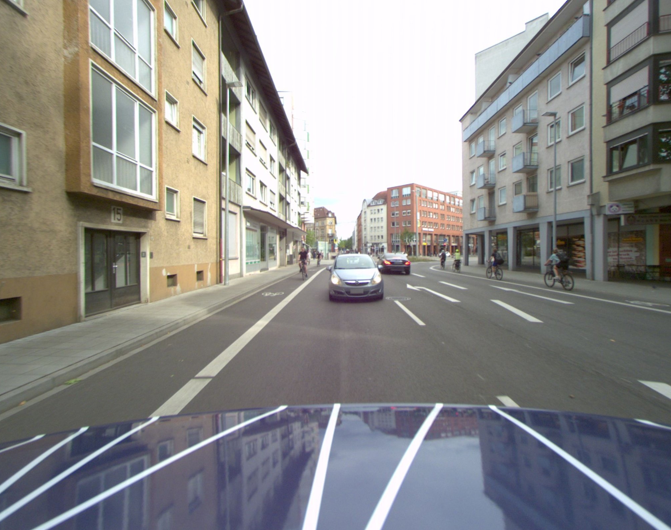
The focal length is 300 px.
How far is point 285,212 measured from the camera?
29659 millimetres

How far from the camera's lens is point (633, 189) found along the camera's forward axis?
12.5m

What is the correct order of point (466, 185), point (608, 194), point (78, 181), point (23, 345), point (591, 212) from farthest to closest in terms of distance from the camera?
point (466, 185) → point (591, 212) → point (608, 194) → point (78, 181) → point (23, 345)

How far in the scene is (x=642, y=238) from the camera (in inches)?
625

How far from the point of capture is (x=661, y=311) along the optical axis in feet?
29.5

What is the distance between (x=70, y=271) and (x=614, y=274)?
2415cm

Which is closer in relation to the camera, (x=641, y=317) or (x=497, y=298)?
(x=641, y=317)

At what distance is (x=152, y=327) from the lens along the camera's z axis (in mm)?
6554

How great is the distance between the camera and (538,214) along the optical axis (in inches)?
778

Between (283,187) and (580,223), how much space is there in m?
22.6

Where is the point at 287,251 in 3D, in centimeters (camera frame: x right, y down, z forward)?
(-480, -134, 2988)

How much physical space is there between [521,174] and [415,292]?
14.6 meters

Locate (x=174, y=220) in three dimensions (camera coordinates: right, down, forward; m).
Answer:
(-5.26, -1.47, 9.81)

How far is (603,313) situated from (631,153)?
37.7 feet

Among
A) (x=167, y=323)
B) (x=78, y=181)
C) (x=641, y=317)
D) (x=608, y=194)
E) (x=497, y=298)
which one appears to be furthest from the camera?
(x=608, y=194)

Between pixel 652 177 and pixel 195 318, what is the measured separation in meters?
17.1

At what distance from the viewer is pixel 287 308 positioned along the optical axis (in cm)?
904

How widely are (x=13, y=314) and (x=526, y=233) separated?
1388 inches

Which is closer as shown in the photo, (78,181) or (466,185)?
(78,181)

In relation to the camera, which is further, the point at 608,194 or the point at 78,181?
the point at 608,194

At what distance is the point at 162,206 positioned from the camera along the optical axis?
8.91 m

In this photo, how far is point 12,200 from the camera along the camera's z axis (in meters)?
4.88

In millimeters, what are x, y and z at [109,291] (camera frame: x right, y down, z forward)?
(-5340, 624, 7187)
